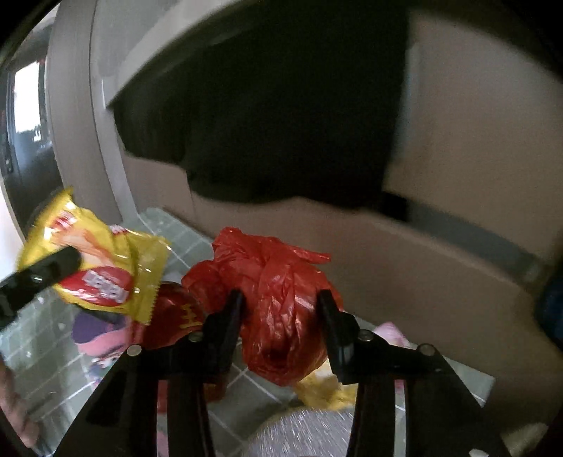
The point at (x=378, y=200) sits 0.154 meters from the camera.
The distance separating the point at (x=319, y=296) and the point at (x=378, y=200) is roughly 0.092 meters.
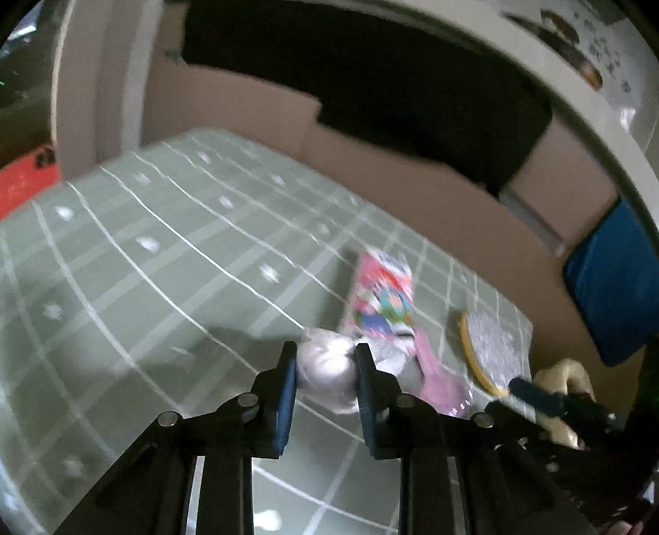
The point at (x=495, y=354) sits 0.232 meters from the camera.
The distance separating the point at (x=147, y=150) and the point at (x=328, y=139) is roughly 0.261 meters.
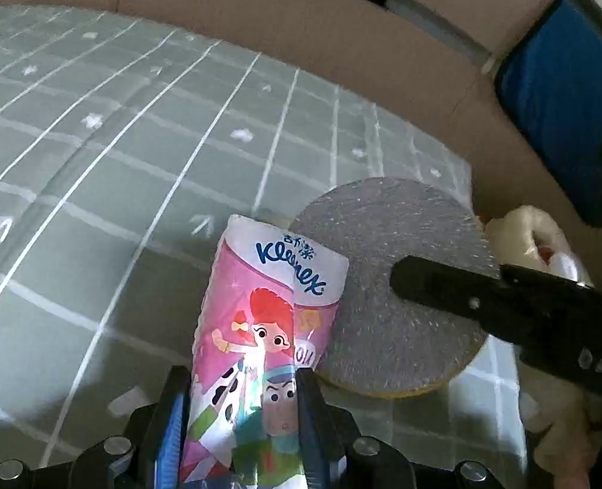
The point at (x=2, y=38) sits 0.220 meters from the camera.
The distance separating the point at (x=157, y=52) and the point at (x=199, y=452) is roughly 0.328 meters.
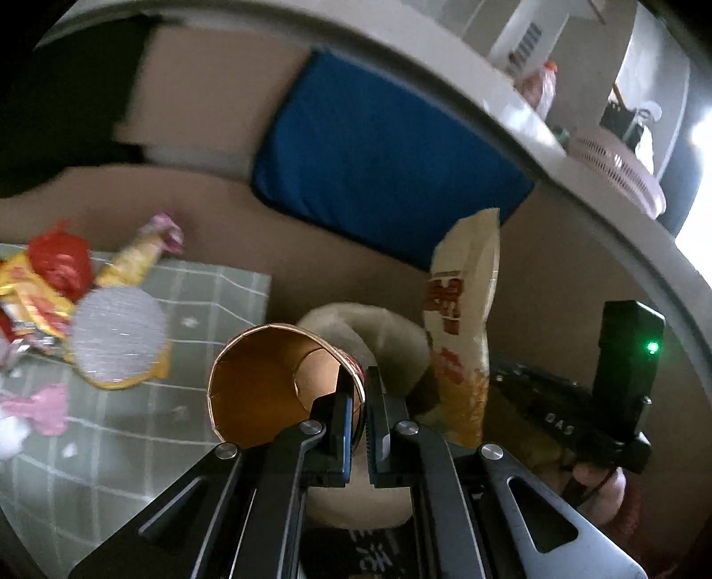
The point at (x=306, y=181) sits 0.264 meters from the camera.
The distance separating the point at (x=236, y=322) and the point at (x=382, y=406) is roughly 0.219 meters.
